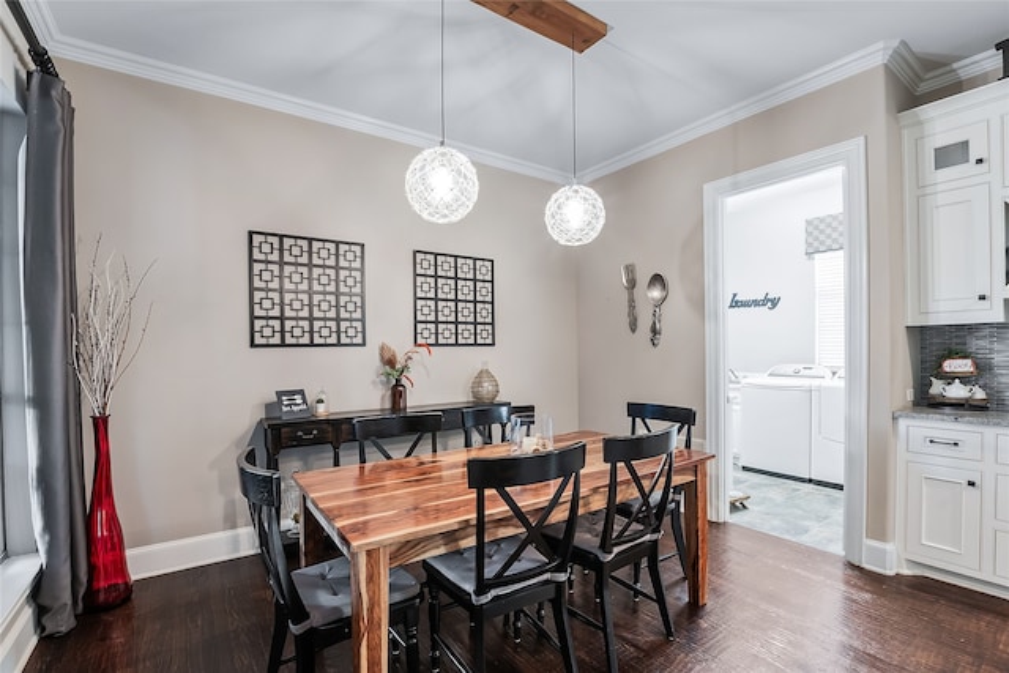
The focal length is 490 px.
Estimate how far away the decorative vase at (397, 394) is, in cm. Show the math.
Endpoints: (398, 379), (398, 413)
Actual span ≈ 25.7 cm
Span in the image = 413 − 379 = 34 px
Distance = focal length × actual span / span in the image = 490 × 25.7 / 34 = 370.4 cm
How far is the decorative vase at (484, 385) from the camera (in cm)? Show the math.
Endpoints: (485, 362), (485, 403)
Actual span ≈ 34.6 cm
Span in the image = 403 − 362 = 41 px
Distance = focal length × actual span / span in the image = 490 × 34.6 / 41 = 413.5 cm
